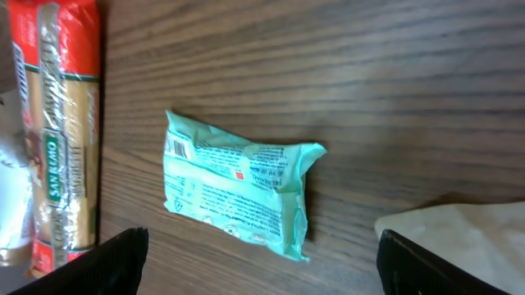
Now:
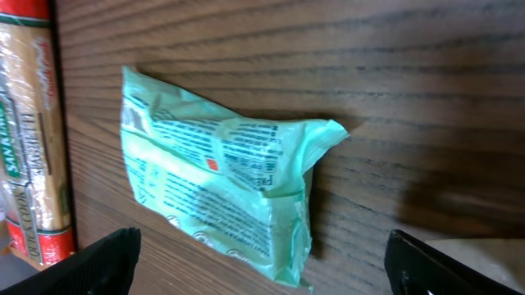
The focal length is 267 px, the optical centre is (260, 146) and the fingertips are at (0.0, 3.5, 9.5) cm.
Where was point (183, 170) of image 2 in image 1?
[216, 181]
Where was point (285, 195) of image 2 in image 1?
[290, 191]
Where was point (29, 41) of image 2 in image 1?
[85, 92]
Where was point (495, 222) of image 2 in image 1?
[415, 200]
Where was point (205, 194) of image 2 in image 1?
[233, 197]
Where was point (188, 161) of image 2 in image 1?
[220, 174]
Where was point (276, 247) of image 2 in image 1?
[285, 228]
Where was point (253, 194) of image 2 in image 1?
[269, 192]
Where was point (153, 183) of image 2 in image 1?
[191, 193]
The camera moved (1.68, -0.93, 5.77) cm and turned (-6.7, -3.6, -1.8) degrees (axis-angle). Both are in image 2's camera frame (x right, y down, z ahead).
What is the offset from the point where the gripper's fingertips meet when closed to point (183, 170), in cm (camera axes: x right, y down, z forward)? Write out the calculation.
Match in image 1: (216, 181)
Lens distortion: small
Corrected for the turn = (216, 181) rotated by (6.7, 3.6, 1.8) degrees = (233, 148)
Disparity in x = 233 - 183 = 50 px
Pixels from centre = 233 - 260 = -27 px
Depth = (focal length × move right - pixels from centre × move ahead) / disparity = (267 × 1.68 - (-27) × 5.77) / 50 = (448.56 - (-155.79)) / 50 = 604.35 / 50 = 12.1 cm
Right of the camera = (x - centre x) × depth / focal length = (183 - 260) × 12.1 / 267 = -3.5 cm
Down from the camera = (y - centre y) × depth / focal length = (170 - 146) × 12.1 / 267 = 1.1 cm
Offset = (right, down, depth) - fingertips = (-3.5, 1.1, 12.1) - (0.0, 3.5, 9.5) = (-3.5, -2.4, 2.6) cm
Would the fingertips close on that exact spot? no
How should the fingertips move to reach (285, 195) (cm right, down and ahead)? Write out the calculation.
Match in image 1: (290, 191)
Lens distortion: small
Corrected for the turn = (290, 191) rotated by (6.7, 3.6, 1.8) degrees = (306, 161)
Disparity in y = 161 - 195 = -34 px
Pixels from centre = 161 - 146 = 15 px
Depth = (focal length × move down - pixels from centre × move ahead) / disparity = (267 × (-0.93) - 15 × 5.77) / (-34) = (-248.31 - 86.55) / (-34) = -334.86 / (-34) = 9.8 cm
Right of the camera = (x - centre x) × depth / focal length = (285 - 260) × 9.8 / 267 = 0.9 cm
Down from the camera = (y - centre y) × depth / focal length = (195 - 146) × 9.8 / 267 = 1.8 cm
Offset = (right, down, depth) - fingertips = (0.9, 1.8, 9.8) - (0.0, 3.5, 9.5) = (0.9, -1.7, 0.3) cm
Would the fingertips close on that exact spot? maybe
